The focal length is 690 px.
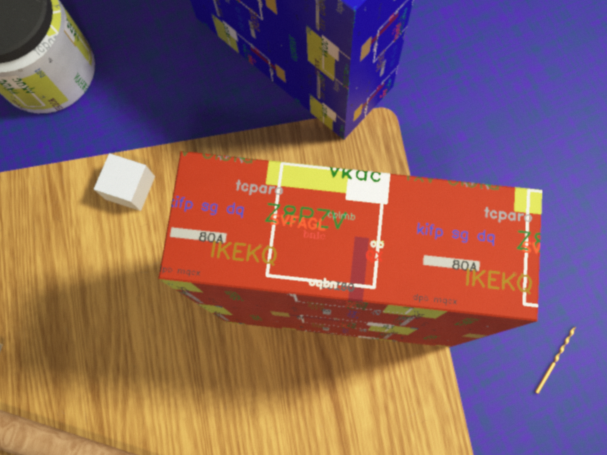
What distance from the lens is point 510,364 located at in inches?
20.32

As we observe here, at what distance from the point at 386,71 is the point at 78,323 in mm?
301

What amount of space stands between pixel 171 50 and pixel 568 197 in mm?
350

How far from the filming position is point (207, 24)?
577mm

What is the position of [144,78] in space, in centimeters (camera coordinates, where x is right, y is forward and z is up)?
(-13.3, 57.6, 12.4)

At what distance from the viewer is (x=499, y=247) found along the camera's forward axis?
0.310 m

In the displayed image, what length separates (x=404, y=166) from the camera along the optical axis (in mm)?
552

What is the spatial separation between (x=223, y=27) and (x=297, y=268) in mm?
307

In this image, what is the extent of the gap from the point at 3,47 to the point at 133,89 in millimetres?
119

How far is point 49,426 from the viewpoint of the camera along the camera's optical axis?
0.502 meters

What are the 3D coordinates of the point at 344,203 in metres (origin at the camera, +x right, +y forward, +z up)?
(0.019, 0.317, 0.011)

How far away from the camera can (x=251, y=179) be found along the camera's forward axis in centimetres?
32.1

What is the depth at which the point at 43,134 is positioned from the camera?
0.568m

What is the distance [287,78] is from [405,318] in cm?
25.4

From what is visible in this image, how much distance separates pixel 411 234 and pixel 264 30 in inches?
9.43

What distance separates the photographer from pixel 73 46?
526mm

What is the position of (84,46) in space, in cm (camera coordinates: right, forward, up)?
(-17.4, 55.0, 14.4)

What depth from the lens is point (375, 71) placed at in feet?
1.593
